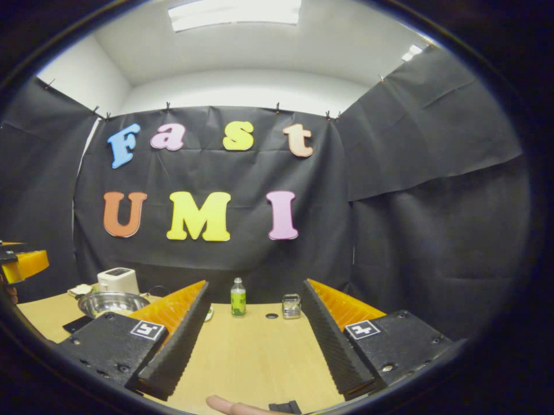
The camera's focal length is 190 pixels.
**Question:** How far from the point at 330,281 is the point at 206,246?
Options: 4167 millimetres | 2384 millimetres | 1364 millimetres | 780 millimetres
**Answer:** 780 millimetres

**Question:** What's the distance to the point at 330,281 from the camera position?
Options: 1444 millimetres | 1025 millimetres
**Answer:** 1025 millimetres

**Question:** Between the point at 377,134 and the point at 269,310, which is nearer the lens?
Options: the point at 377,134 | the point at 269,310
**Answer:** the point at 269,310

